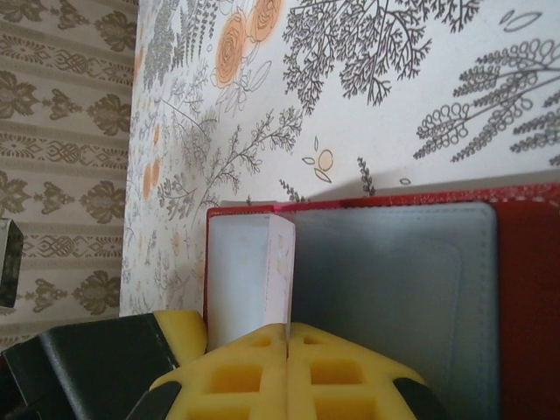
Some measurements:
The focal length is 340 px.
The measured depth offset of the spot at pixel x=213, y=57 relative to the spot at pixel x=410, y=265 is 5.3 inches.
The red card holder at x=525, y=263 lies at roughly 2.4 inches from the camera.
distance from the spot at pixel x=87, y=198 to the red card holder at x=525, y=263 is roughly 22.8 inches
